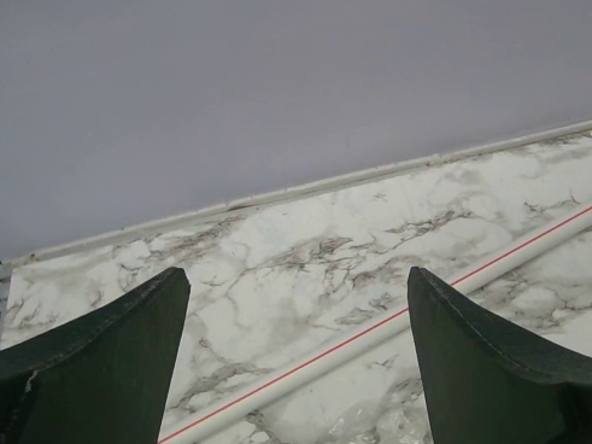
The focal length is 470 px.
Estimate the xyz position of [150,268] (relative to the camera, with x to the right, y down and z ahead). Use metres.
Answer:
(-0.179, 0.057, 0.589)

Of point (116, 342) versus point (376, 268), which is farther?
point (376, 268)

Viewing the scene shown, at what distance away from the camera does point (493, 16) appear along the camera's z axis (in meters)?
0.426

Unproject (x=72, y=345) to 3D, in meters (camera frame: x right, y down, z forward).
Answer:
(-0.041, 0.023, 0.088)

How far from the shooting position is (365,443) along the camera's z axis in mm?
439

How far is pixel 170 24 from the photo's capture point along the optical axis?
389 millimetres

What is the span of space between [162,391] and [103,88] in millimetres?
378

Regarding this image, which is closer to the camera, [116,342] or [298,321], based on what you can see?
[116,342]

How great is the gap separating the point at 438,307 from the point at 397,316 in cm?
38.8

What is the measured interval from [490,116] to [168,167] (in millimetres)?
382

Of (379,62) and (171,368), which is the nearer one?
(171,368)

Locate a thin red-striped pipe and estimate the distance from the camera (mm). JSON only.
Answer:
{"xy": [391, 327], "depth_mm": 483}

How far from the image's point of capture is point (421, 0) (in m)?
0.401

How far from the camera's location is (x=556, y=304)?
0.472 metres

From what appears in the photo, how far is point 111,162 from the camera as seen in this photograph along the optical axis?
0.525 metres

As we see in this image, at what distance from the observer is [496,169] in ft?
1.846

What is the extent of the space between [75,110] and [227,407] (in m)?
0.323

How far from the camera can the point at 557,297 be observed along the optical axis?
475mm
